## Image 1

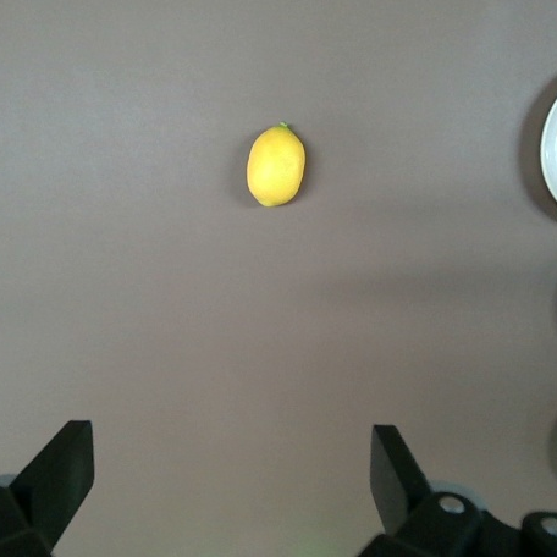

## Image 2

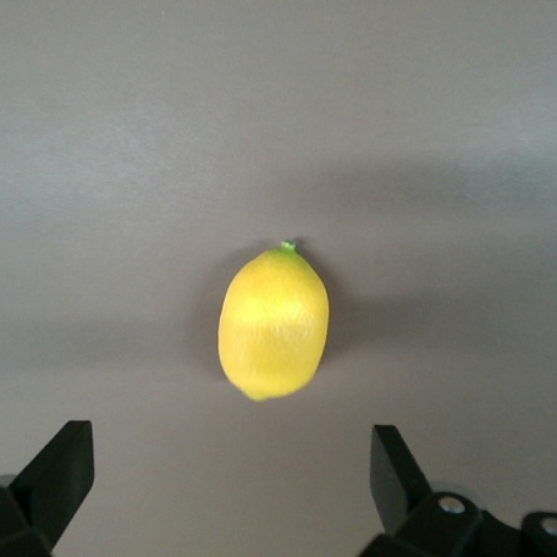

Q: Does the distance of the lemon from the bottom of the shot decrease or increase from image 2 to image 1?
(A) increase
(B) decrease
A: A
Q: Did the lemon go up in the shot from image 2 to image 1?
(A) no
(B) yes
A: B
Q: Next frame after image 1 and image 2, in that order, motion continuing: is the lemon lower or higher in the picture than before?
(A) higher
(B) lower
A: B
